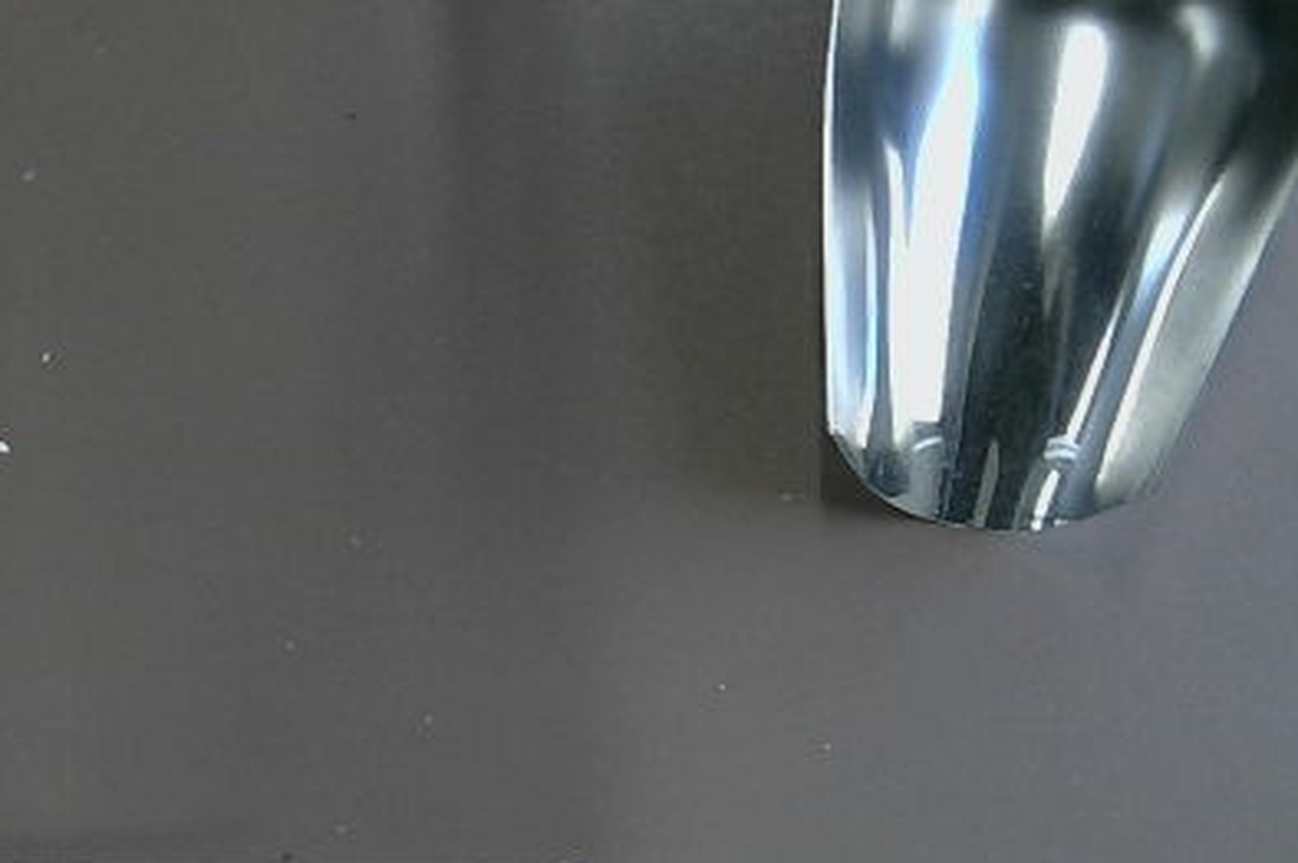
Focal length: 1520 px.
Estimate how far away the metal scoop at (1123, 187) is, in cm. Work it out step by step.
Actual size ~ 9.1 cm
Opposite edges: (825, 187), (1286, 187)
Apparent size = 1286 - 825 = 461 px
Depth = focal length * actual size / apparent size = 1520 * 9.1 / 461 = 30.0 cm
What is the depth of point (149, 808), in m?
0.36
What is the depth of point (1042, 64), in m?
0.31
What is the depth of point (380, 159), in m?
0.35
